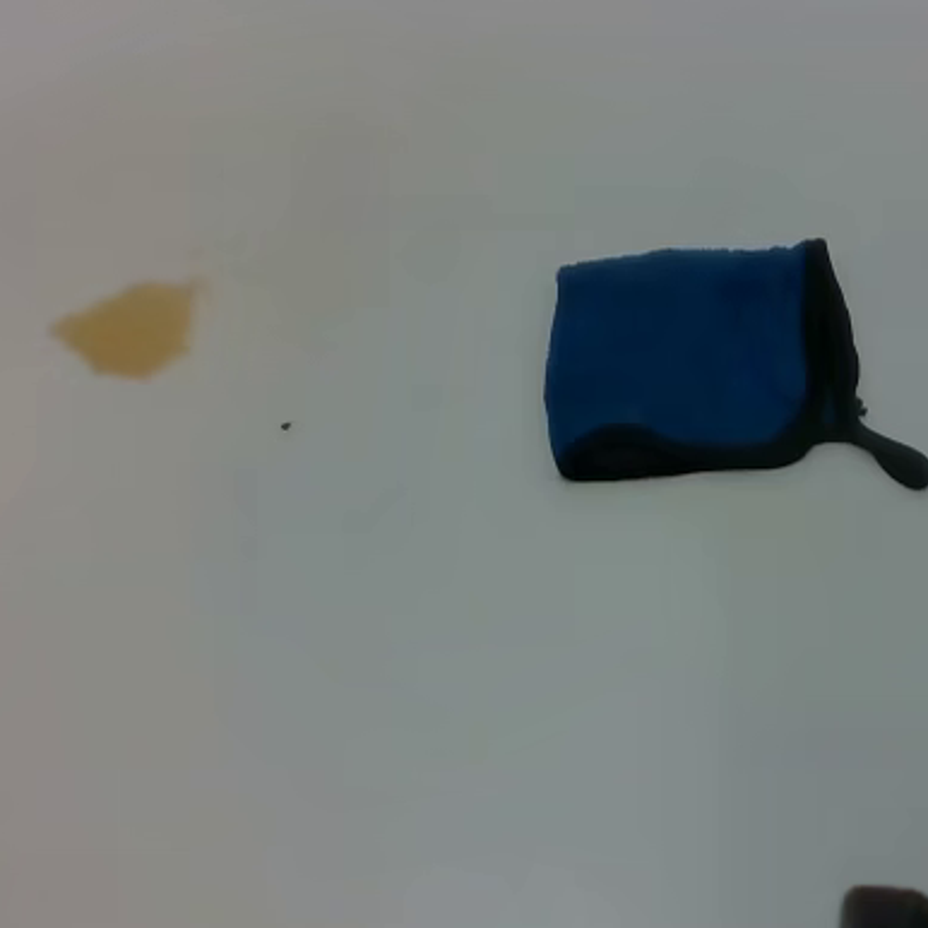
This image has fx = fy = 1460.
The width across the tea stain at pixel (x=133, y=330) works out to 51 millimeters.
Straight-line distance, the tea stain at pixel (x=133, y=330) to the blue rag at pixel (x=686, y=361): 239 millimeters.
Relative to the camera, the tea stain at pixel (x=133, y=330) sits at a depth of 629 millimeters.
